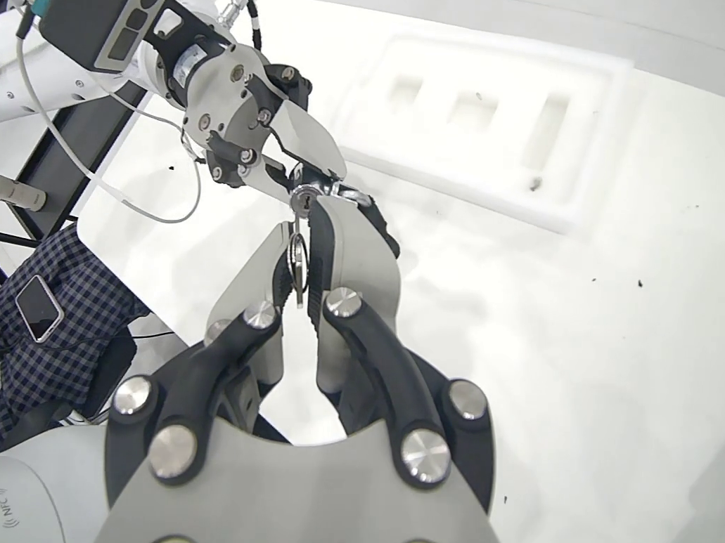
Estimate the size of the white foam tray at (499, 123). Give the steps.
Physical span ~ 30.3 cm
Edge pixels: (366, 68), (604, 150)
Span in pixels = sqrt((604 - 366)**2 + (150 - 68)**2) = 252 px
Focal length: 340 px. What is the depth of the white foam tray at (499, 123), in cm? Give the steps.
Distance from the camera = focal length * physical span / span in pixels = 340 * 30.3 / 252 = 40.9 cm
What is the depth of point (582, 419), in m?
0.315
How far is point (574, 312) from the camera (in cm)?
34.1
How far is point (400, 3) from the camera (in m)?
1.230
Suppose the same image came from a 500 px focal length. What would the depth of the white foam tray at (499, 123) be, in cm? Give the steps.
Distance from the camera = focal length * physical span / span in pixels = 500 * 30.3 / 252 = 60.1 cm
